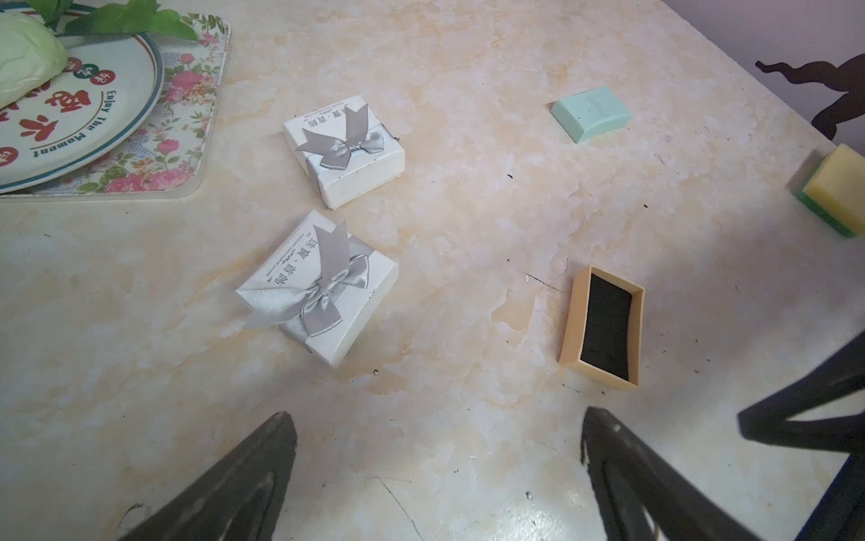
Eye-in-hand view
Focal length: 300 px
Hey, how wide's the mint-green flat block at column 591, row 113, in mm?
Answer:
52 mm
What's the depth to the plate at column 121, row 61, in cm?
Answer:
27.4 cm
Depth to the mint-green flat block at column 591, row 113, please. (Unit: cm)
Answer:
34.2 cm
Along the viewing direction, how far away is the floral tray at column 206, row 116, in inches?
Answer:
11.0 in
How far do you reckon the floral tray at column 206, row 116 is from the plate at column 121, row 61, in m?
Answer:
0.087 m
